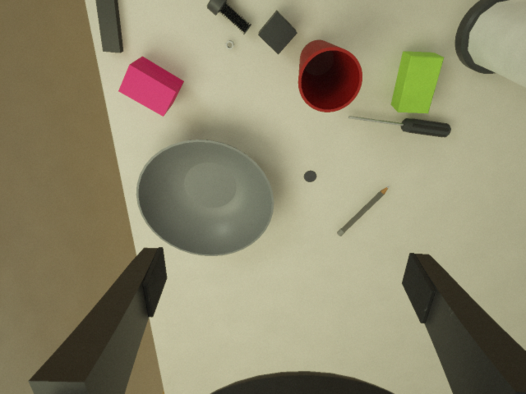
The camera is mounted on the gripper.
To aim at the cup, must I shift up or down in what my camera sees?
Up.
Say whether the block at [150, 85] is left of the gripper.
Yep.
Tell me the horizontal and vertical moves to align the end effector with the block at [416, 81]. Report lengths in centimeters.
Right: 17 cm / up: 1 cm.
